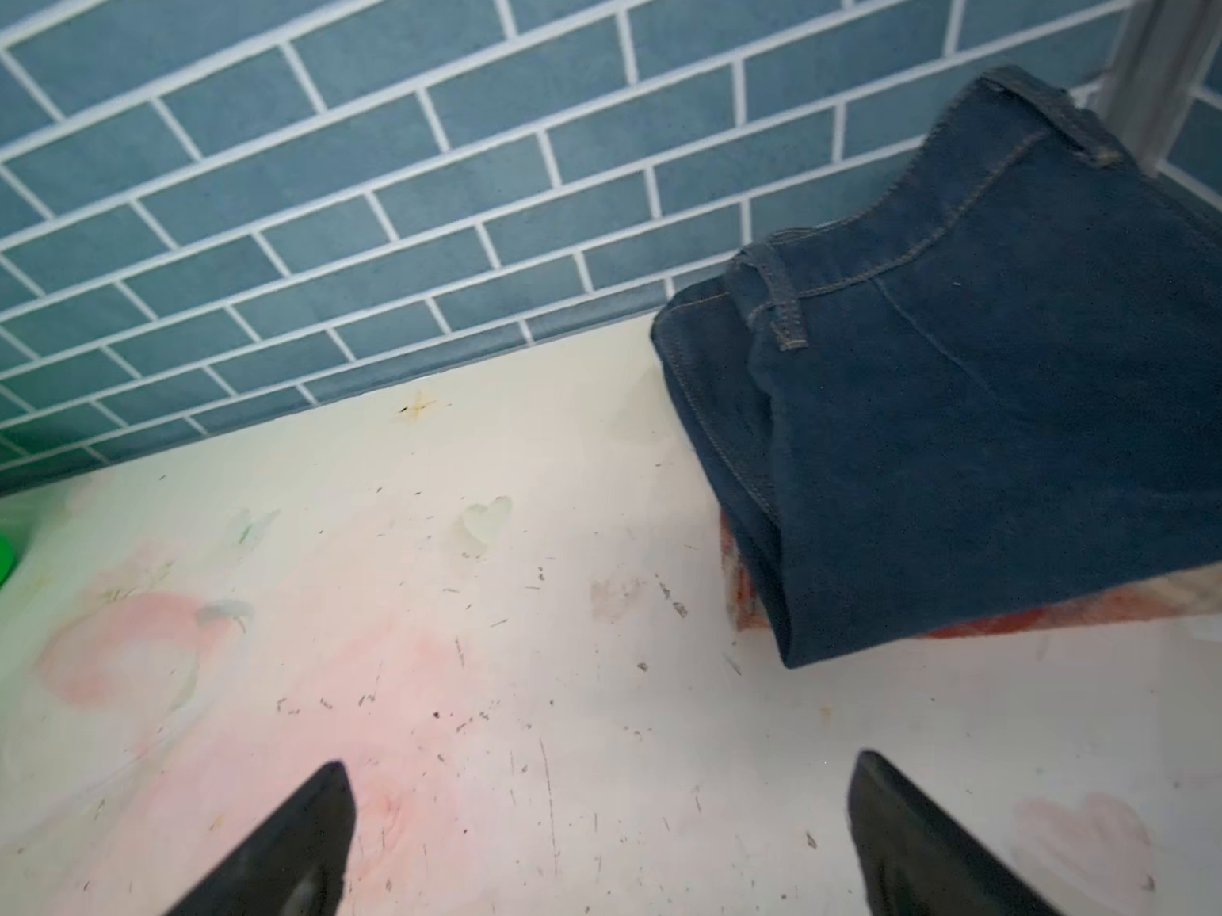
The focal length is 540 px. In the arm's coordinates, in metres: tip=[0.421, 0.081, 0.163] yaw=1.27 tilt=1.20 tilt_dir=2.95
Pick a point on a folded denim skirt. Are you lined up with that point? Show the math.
Folded denim skirt: at (1013, 394)
Spot straight below the gripper: (699, 884)
Error right in the image ≈ 0.147 m
Error up in the image ≈ 0.129 m
Image right, in the arm's axes = (cos(yaw), sin(yaw)) = (cos(1.27), sin(1.27)) = (0.296, 0.955)
Image up, in the arm's axes = (-sin(yaw), cos(yaw)) = (-0.955, 0.296)
Move = error right × image right + error up × image up = 0.147 × (0.296, 0.955) + 0.129 × (-0.955, 0.296) = (-0.080, 0.179) m
Goal = tip + move = (0.421, 0.081) + (-0.080, 0.179) = (0.341, 0.260) m
Distance to move = √((-0.080)² + 0.179²) = 0.196 m
Lined up (within 0.02 m)? 0.196 ≥ 0.02, so no
